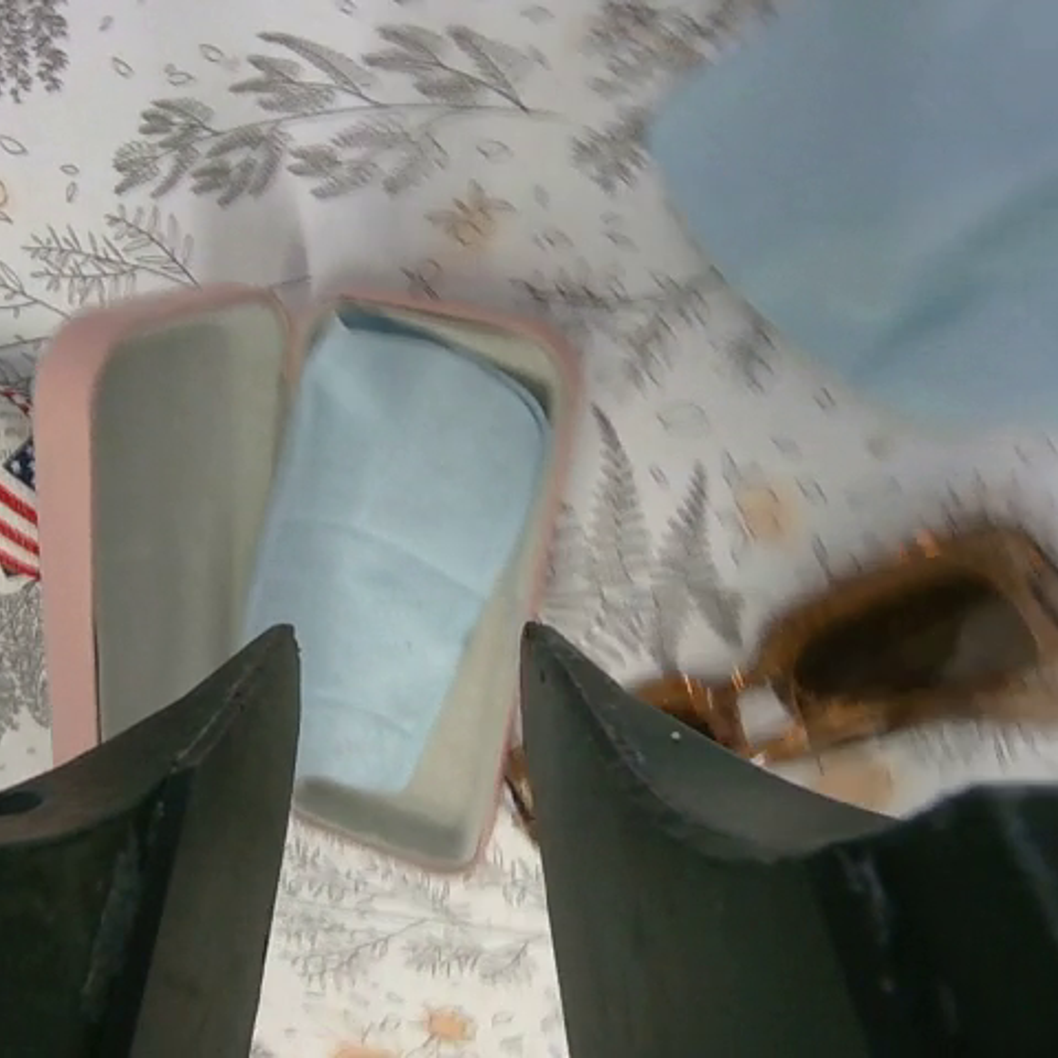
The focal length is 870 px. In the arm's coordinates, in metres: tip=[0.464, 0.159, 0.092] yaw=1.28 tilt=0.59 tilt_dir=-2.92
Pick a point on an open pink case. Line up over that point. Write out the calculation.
Open pink case: at (76, 530)
Where the gripper would land: (505, 508)
Error right in the image ≈ -0.064 m
Error up in the image ≈ 0.016 m, after correcting for the viewing angle (in raw pixels, the point is below the landing spot)
Image right, in the arm's axes = (cos(yaw), sin(yaw)) = (cos(1.28), sin(1.28)) = (0.287, 0.958)
Image up, in the arm's axes = (-sin(yaw), cos(yaw)) = (-0.958, 0.287)
Move = error right × image right + error up × image up = -0.064 × (0.287, 0.958) + 0.016 × (-0.958, 0.287) = (-0.034, -0.057) m
New position = tip + move = (0.464, 0.159) + (-0.034, -0.057) = (0.430, 0.102) m
Distance to move = √((-0.034)² + (-0.057)²) = 0.066 m
Already lined up (within 0.02 m)? 0.066 ≥ 0.02, so no
